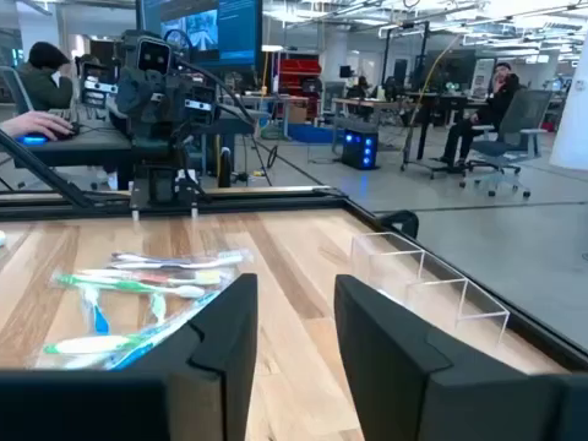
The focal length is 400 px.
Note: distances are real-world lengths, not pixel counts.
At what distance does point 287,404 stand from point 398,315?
28.2cm

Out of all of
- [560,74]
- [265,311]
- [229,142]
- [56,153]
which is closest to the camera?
[265,311]

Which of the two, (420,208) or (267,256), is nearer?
(267,256)

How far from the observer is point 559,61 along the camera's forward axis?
520.4 cm

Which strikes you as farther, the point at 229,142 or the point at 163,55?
the point at 229,142

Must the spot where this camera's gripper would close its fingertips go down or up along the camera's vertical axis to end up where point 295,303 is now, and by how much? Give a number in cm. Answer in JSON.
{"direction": "down", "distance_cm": 8.0}

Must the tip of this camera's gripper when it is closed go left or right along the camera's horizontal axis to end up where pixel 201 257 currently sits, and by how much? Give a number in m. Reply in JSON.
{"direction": "left", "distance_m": 0.138}

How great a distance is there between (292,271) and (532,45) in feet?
19.38

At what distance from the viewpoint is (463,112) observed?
466.1 centimetres

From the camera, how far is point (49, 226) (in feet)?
2.08

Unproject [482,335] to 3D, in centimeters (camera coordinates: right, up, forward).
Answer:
(20.4, -12.6, 45.2)

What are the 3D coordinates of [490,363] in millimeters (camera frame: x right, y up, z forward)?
(30, -22, 64)

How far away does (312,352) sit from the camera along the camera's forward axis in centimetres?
39.4

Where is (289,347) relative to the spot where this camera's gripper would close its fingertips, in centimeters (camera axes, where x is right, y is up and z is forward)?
(-0.6, -10.9, 28.9)

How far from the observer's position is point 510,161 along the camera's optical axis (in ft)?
14.21

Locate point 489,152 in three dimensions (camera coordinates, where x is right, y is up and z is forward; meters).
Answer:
(2.016, 0.706, 4.301)

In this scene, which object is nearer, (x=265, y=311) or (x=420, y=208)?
(x=265, y=311)

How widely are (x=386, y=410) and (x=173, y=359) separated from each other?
1.59 inches

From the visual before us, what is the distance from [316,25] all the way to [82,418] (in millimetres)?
5649

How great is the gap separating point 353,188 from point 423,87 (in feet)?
5.00

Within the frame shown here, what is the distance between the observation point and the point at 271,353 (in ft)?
1.27

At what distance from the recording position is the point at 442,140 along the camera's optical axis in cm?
535.0

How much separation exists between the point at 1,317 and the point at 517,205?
450.7 centimetres

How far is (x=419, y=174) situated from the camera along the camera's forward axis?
5.10 m

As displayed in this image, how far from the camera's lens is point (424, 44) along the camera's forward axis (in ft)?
15.98

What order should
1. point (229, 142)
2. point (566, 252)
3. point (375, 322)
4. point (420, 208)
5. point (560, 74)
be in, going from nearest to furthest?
point (375, 322), point (229, 142), point (566, 252), point (420, 208), point (560, 74)

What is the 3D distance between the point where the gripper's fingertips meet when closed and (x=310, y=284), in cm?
41.9
